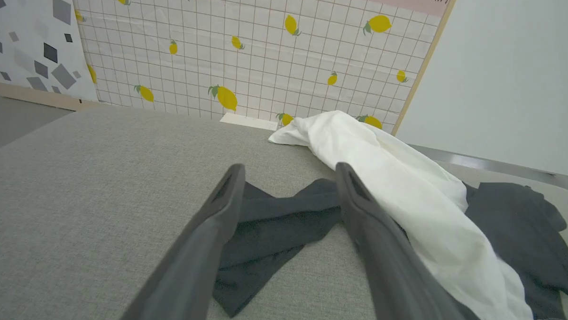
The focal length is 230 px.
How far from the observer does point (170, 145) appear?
1.091 feet

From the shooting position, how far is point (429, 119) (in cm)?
106.9

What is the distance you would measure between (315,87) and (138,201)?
29.31 inches

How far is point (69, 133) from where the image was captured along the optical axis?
0.330 meters

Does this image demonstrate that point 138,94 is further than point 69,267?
Yes

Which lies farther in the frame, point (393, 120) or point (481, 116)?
point (481, 116)

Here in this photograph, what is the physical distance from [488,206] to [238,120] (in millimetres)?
795

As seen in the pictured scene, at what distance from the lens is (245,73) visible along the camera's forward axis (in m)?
0.854

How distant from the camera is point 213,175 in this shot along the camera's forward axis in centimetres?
28.9

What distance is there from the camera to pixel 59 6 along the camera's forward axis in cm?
75.8

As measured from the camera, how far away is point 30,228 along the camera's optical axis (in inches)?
7.78

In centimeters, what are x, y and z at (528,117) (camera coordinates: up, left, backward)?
(19.5, -112.6, -101.8)

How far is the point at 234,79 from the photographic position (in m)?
0.869

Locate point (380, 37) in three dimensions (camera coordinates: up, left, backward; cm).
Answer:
(40.3, -31.6, -74.8)

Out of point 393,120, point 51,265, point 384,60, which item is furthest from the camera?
point 393,120

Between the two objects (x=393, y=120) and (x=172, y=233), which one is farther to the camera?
(x=393, y=120)

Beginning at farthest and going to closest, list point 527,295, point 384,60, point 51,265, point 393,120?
point 393,120 > point 384,60 > point 527,295 > point 51,265

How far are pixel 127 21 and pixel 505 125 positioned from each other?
1.644 metres

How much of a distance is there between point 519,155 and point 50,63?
7.196 ft

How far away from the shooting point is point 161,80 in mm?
897

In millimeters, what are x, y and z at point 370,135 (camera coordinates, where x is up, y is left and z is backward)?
(39, -136, -366)

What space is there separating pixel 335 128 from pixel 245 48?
60.9cm

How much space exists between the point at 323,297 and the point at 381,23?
81.8cm
